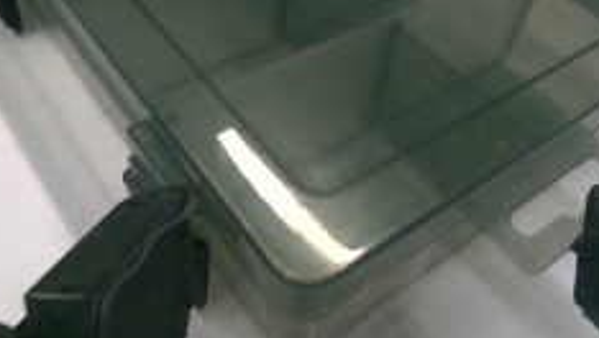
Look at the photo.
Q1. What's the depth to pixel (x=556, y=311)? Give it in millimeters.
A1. 139 mm.

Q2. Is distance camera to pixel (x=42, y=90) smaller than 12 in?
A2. Yes.

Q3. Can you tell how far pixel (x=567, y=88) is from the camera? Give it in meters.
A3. 0.125 m.

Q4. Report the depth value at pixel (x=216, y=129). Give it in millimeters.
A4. 109 mm.

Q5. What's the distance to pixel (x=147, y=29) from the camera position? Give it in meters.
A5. 0.127 m.

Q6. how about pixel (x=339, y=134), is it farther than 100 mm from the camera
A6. Yes.

